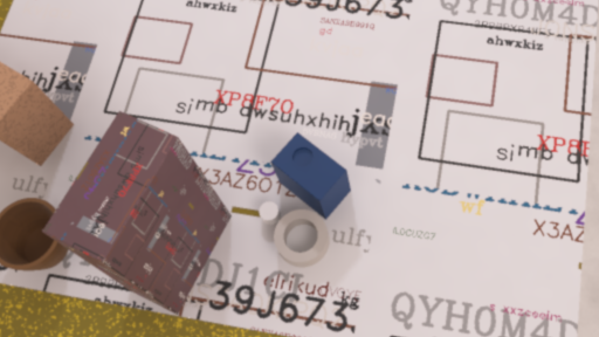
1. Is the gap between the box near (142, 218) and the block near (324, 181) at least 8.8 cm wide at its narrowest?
No
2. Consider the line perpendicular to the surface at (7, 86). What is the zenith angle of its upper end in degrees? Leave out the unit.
0
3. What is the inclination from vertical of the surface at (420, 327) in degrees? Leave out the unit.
90
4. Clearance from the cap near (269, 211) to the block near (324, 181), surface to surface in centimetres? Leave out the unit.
2.1
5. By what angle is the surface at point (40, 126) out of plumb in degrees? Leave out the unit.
0
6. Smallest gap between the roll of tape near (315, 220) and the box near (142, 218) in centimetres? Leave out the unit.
5.0
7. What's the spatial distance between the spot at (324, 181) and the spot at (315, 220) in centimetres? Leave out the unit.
4.8
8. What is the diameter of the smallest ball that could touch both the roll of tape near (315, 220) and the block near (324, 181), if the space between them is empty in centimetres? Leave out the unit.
0.4
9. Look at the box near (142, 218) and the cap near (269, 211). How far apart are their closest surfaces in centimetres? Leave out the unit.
2.9
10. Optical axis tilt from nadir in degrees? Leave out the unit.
21
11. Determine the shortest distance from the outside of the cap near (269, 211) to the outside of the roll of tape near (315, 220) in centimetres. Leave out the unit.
0.6
